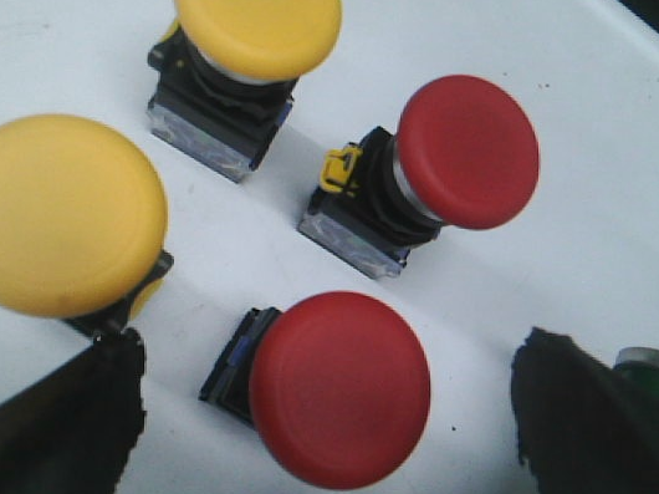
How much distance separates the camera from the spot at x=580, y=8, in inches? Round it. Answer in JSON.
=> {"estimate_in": 11}
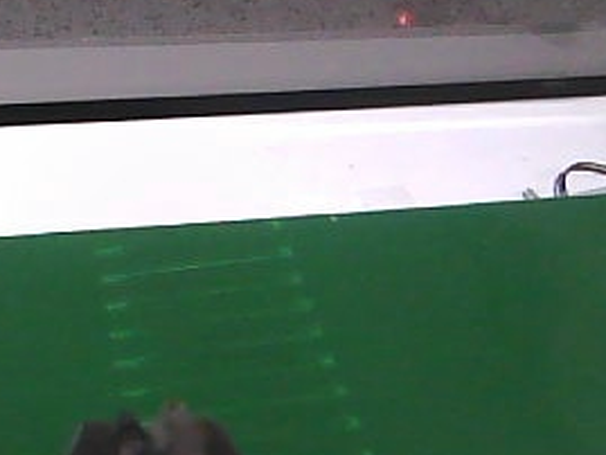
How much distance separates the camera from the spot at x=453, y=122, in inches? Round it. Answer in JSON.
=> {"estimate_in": 26}
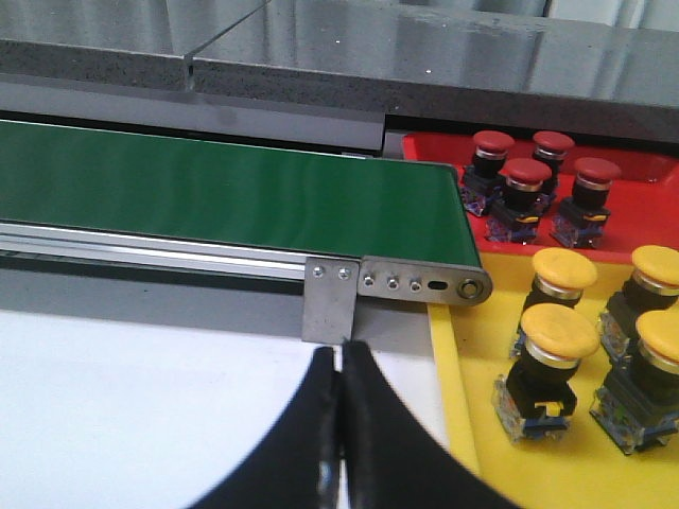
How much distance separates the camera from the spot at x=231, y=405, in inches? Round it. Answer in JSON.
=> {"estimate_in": 12}
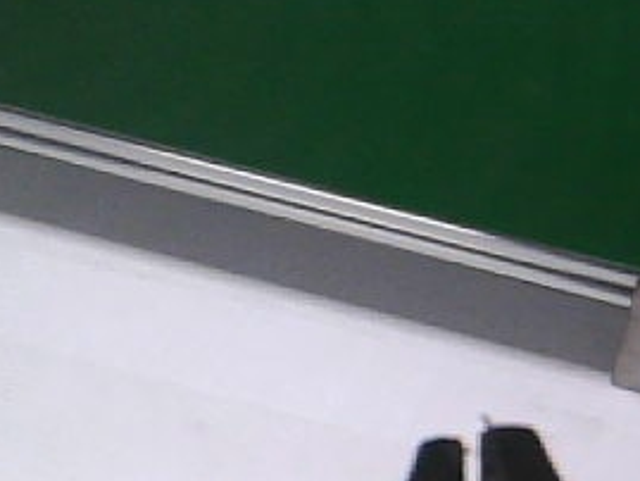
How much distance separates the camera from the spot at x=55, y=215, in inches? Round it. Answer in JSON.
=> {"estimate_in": 15}
